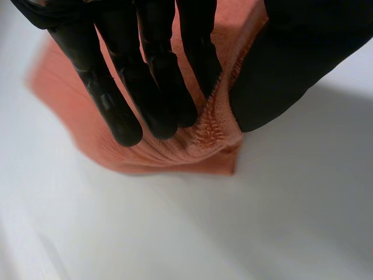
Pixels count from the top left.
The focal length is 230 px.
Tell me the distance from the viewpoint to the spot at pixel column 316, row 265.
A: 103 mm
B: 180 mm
B: 180 mm

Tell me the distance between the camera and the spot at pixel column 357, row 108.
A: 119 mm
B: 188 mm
B: 188 mm

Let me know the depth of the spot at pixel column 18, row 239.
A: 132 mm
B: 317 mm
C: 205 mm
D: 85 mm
B: 317 mm

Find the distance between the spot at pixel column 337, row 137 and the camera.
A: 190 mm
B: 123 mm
A: 190 mm

